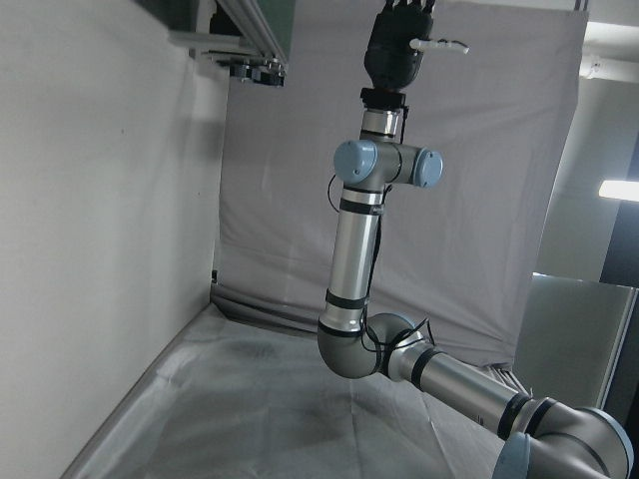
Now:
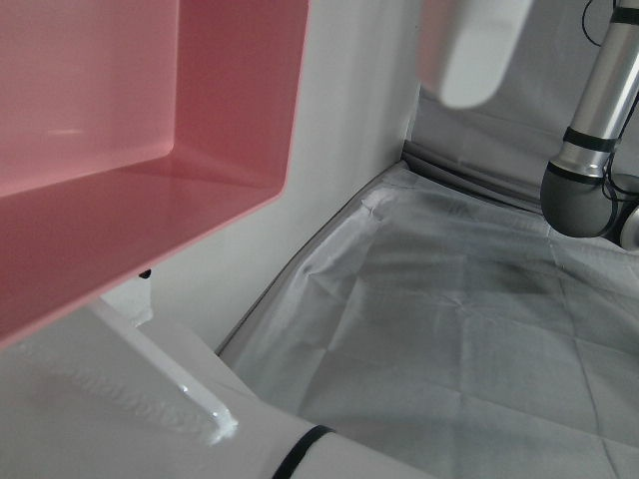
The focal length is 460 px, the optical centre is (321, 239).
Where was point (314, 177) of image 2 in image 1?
[81, 381]
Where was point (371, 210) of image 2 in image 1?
[169, 378]
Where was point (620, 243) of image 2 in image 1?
[390, 377]
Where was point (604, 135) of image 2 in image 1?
[354, 296]
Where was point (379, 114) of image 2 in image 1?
[169, 280]
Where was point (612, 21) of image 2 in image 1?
[341, 207]
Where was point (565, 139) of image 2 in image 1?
[326, 299]
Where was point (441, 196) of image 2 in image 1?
[248, 339]
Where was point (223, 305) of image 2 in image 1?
out of view
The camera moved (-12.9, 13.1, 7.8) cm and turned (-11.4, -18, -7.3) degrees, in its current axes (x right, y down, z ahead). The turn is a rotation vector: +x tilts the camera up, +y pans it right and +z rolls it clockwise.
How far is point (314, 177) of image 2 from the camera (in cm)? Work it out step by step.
In image 1: (81, 381)
Lens distortion: small
Corrected for the turn = (81, 381) rotated by (11.4, 18, 7.3) degrees = (240, 257)
Parallax in y = 257 - 177 = 80 px
Pixels from centre = 257 - 239 = 18 px
Depth = (focal length * move down - pixels from centre * move ahead) / parallax = (460 * 13.1 - 18 * 7.8) / 80 = (6026 - 140.4) / 80 = 5885.6 / 80 = 73.6 cm
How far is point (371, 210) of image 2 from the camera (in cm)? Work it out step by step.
In image 1: (169, 378)
Lens distortion: small
Corrected for the turn = (169, 378) rotated by (11.4, 18, 7.3) degrees = (312, 268)
Parallax in x = 312 - 371 = -59 px
Pixels from centre = 312 - 321 = -9 px
Depth = (focal length * move right - pixels from centre * move ahead) / parallax = (460 * (-12.9) - (-9) * 7.8) / (-59) = (-5934 - (-70.2)) / (-59) = -5863.8 / (-59) = 99.4 cm
